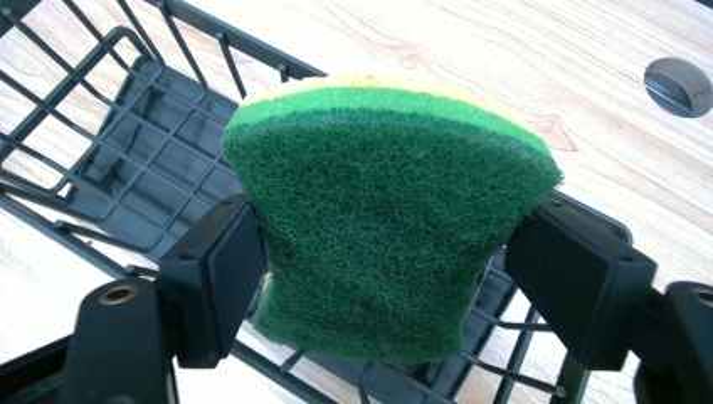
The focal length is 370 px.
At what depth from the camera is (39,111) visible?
0.161 metres

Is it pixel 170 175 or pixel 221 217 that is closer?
pixel 221 217

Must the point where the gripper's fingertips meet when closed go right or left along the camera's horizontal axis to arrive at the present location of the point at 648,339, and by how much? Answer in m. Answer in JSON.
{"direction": "right", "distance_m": 0.041}

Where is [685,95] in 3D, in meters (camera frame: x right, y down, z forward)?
(0.235, -0.076, 0.259)

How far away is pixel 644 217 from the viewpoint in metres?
0.226

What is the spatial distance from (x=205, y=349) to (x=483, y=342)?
14.5cm

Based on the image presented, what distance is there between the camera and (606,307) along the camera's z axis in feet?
0.215

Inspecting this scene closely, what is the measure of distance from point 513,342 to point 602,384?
0.051 meters

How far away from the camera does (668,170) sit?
0.236 m

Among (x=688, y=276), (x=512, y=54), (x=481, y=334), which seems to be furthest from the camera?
(x=512, y=54)

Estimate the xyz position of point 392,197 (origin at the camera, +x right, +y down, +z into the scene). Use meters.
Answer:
(0.007, -0.001, 0.075)

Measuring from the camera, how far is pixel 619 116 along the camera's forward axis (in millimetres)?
247

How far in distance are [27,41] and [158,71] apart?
0.136 metres

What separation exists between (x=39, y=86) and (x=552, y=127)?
1.101ft

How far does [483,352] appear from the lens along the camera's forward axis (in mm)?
197

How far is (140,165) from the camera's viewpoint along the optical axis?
0.170 metres

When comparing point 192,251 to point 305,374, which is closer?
point 192,251

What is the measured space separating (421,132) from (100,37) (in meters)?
0.174

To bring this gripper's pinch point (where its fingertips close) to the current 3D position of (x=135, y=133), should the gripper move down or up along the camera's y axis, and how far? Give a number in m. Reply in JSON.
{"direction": "up", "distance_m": 0.042}

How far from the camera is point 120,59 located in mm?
180

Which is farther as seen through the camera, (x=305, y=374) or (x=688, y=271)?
(x=688, y=271)

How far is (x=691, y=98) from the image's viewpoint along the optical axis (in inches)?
10.18

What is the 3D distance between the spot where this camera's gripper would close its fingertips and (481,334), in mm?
98

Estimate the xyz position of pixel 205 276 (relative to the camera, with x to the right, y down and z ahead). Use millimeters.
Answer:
(-27, 13, 65)

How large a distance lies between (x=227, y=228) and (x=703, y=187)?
29.6cm

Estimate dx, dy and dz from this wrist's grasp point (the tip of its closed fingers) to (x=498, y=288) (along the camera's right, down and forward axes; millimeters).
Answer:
(61, 36, 66)

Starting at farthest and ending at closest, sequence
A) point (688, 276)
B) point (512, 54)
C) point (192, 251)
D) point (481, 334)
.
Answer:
point (512, 54) > point (688, 276) > point (481, 334) > point (192, 251)
